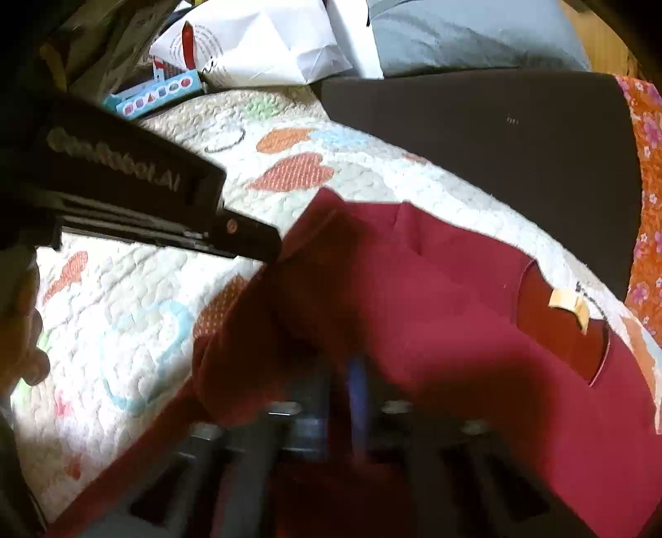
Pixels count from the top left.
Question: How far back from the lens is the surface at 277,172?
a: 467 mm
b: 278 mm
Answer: b

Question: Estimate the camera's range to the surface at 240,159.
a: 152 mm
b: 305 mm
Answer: b

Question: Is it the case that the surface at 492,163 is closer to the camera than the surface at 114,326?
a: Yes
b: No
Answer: b

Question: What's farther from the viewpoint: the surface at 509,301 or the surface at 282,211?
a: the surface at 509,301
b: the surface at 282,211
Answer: b

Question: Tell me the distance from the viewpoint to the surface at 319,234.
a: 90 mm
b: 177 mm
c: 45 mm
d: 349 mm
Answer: b

